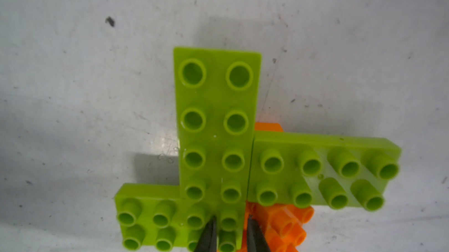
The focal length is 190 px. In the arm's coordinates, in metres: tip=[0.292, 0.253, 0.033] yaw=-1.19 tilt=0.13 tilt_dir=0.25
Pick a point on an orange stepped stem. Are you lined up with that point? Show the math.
Orange stepped stem: at (284, 235)
Where the gripper would land: (235, 231)
Offset right in the picture ≈ 0.025 m
Offset up in the picture ≈ -0.001 m
Picture right, in the arm's axes = (cos(yaw), sin(yaw)) = (cos(-1.19), sin(-1.19)) = (0.372, -0.928)
Picture up, in the arm's axes = (-sin(yaw), cos(yaw)) = (0.928, 0.372)
Move = offset right × picture right + offset up × picture up = 0.025 × (0.372, -0.928) + (-0.001) × (0.928, 0.372) = (0.008, -0.024) m
New position = tip + move = (0.292, 0.253) + (0.008, -0.024) = (0.300, 0.229) m
Length of the move = √(0.008² + (-0.024)²) = 0.025 m
Lined up (within 0.02 m)? 0.025 ≥ 0.02, so no
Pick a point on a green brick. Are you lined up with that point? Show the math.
Green brick: at (157, 217)
Where the gripper would land: (235, 231)
Offset right in the picture ≈ -0.038 m
Offset up in the picture ≈ 0.007 m
Picture right, in the arm's axes = (cos(yaw), sin(yaw)) = (cos(-1.19), sin(-1.19)) = (0.372, -0.928)
Picture up, in the arm's axes = (-sin(yaw), cos(yaw)) = (0.928, 0.372)
Move = offset right × picture right + offset up × picture up = -0.038 × (0.372, -0.928) + 0.007 × (0.928, 0.372) = (-0.008, 0.038) m
New position = tip + move = (0.292, 0.253) + (-0.008, 0.038) = (0.284, 0.291) m
Length of the move = √((-0.008)² + 0.038²) = 0.039 m
Lined up (within 0.02 m)? 0.039 ≥ 0.02, so no
